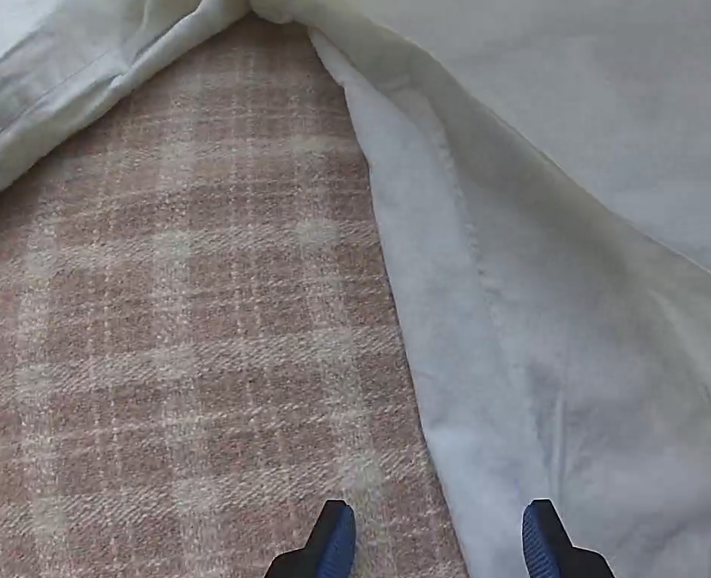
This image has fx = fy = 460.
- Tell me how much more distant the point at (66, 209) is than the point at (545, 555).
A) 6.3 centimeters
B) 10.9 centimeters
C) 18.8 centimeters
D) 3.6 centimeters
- A)
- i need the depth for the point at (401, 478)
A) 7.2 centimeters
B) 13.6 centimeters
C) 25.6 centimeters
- B)
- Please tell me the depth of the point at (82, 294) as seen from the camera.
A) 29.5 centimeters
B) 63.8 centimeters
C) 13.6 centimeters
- C)
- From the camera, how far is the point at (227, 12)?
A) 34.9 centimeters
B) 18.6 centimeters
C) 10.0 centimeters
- B)
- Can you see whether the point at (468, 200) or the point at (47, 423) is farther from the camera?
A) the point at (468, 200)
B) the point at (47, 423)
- A)
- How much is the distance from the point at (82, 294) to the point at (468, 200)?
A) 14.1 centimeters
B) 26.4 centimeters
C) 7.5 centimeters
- A)
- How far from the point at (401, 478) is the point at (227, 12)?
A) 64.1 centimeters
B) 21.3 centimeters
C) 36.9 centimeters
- B)
